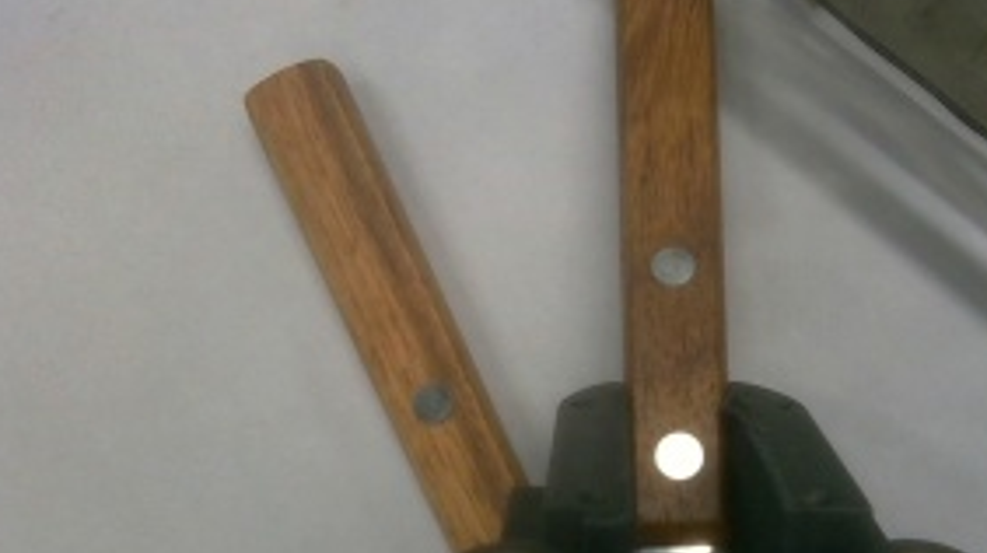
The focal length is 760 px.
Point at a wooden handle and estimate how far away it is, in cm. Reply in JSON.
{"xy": [302, 110], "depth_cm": 11.9}
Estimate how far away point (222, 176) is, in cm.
12.9
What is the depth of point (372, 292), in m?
0.114
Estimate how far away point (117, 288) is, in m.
0.126
